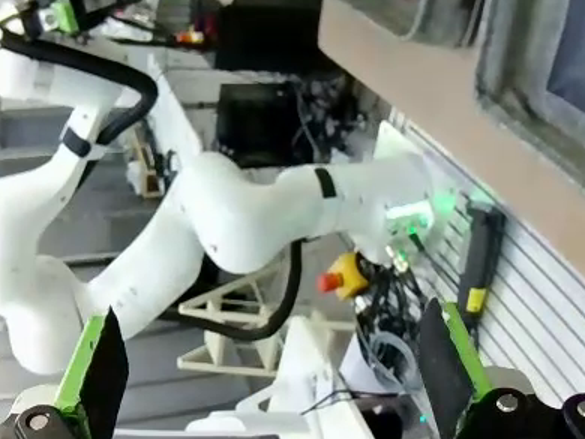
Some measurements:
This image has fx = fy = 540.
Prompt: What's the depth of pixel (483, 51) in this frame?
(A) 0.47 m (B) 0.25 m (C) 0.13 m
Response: (A)

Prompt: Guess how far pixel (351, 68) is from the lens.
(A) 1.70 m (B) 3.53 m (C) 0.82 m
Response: (C)

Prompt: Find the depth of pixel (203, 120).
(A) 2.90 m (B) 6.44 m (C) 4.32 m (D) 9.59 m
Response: (A)

